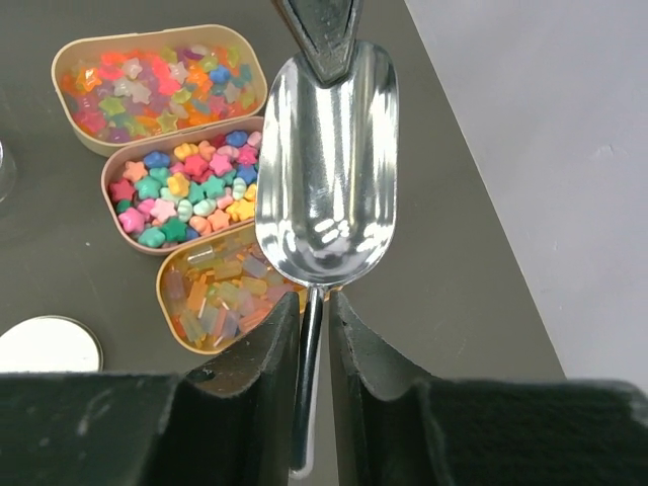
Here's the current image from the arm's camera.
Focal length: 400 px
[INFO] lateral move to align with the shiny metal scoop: Right by 0.5 cm
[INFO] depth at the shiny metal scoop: 16.1 cm
